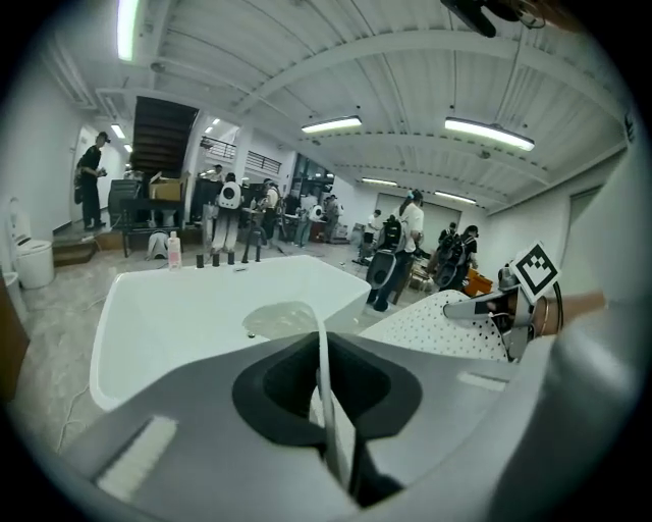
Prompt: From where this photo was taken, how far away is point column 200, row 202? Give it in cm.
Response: 255.9

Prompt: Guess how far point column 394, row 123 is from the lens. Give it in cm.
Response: 201.1

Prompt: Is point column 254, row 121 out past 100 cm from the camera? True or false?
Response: true

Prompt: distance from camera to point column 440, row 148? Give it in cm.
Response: 204.8

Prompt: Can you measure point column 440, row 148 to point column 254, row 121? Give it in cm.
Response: 379.8

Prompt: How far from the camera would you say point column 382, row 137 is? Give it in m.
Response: 2.532

